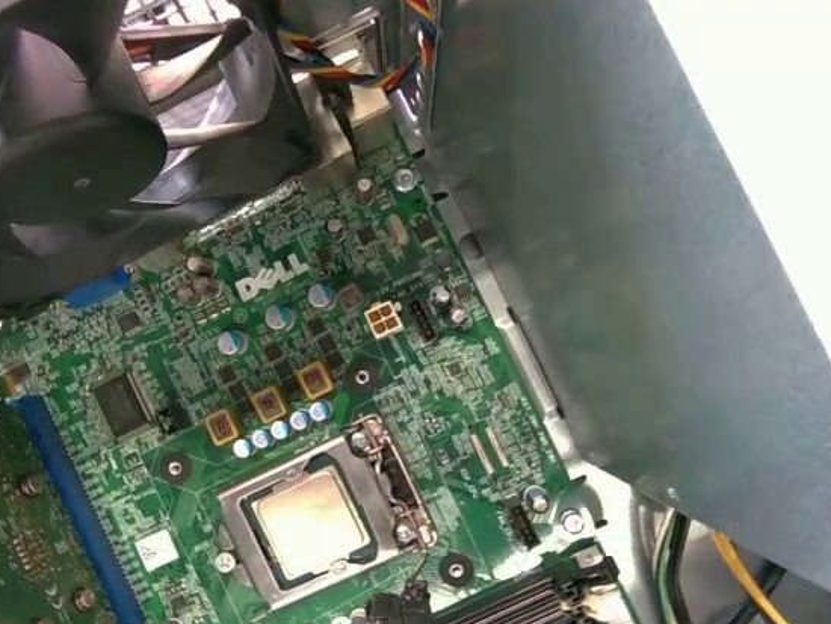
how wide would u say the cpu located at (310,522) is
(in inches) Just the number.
1.3
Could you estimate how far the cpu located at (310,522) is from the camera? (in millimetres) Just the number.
208
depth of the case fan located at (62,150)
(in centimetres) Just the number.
10.6
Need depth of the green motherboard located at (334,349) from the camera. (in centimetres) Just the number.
21.2
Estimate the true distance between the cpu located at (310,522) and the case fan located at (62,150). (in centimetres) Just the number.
14.2
